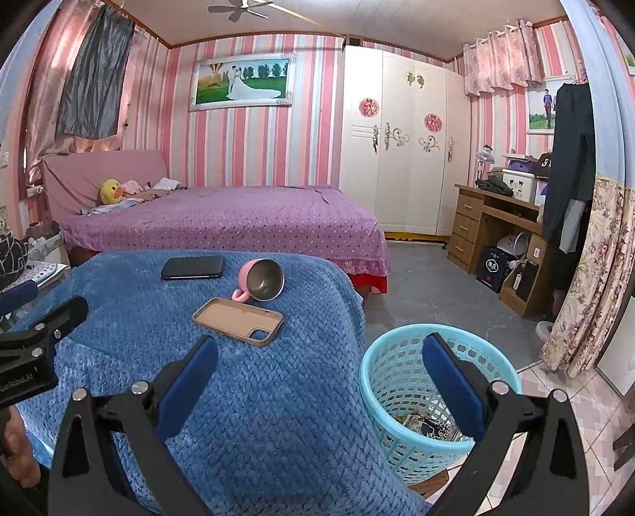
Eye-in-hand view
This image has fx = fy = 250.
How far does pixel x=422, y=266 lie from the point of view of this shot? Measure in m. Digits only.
2.02

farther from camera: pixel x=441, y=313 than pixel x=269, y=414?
yes

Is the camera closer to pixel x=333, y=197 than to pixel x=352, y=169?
yes

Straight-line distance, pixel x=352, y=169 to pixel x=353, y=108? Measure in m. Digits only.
0.66

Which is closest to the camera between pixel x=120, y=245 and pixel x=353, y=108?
pixel x=120, y=245

